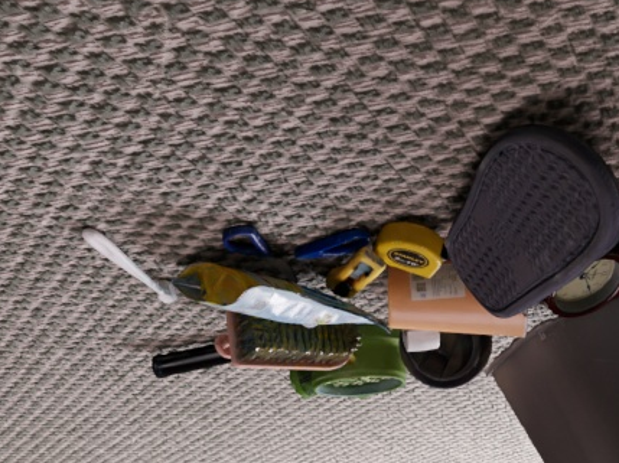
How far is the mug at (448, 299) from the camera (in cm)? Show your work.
Opposite edges: (387, 306), (525, 316)
True span across the view ≈ 12.4 cm
Apparent span = √((525 − 387)² + (316 − 306)²) = 138 px
Focal length ≈ 1320 px
Depth = focal length × true span ÷ apparent span = 1320 × 12.4 ÷ 138 = 118.6 cm
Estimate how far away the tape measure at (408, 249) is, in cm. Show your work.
Opposite edges: (375, 235), (443, 261)
True span across the view ≈ 6.1 cm
Apparent span = √((443 − 375)² + (261 − 235)²) = 73 px
Depth = focal length × true span ÷ apparent span = 1320 × 6.1 ÷ 73 = 110.3 cm
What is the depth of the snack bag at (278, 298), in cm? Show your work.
Opposite edges: (174, 276), (383, 326)
True span across the view ≈ 19.1 cm
Apparent span = √((383 − 174)² + (326 − 276)²) = 215 px
Depth = focal length × true span ÷ apparent span = 1320 × 19.1 ÷ 215 = 117.3 cm
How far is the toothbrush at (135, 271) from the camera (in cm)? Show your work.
Opposite edges: (83, 229), (177, 300)
True span across the view ≈ 10.0 cm
Apparent span = √((177 − 83)² + (300 − 229)²) = 118 px
Depth = focal length × true span ÷ apparent span = 1320 × 10.0 ÷ 118 = 111.9 cm
